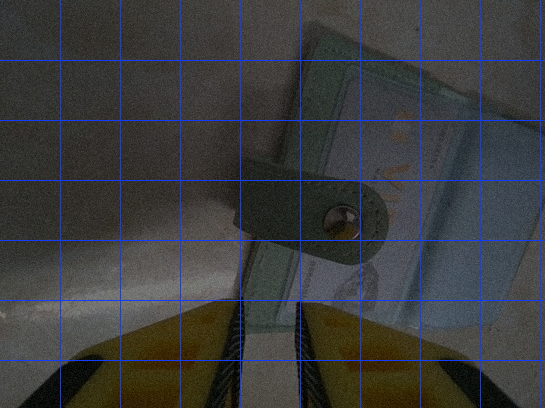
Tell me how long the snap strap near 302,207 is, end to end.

About 4.5 cm.

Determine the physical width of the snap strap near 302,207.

About 2.2 cm.

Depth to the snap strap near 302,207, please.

About 10.4 cm.

